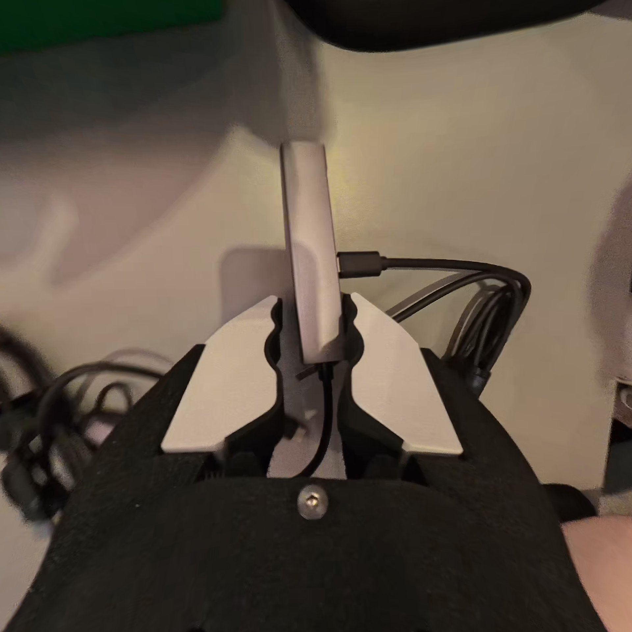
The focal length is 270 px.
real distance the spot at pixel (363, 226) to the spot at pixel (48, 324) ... 18.4 cm
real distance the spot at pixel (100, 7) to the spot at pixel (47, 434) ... 20.0 cm
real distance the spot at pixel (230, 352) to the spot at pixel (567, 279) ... 20.7 cm
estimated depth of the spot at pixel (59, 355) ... 15.3 cm
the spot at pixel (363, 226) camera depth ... 14.8 cm
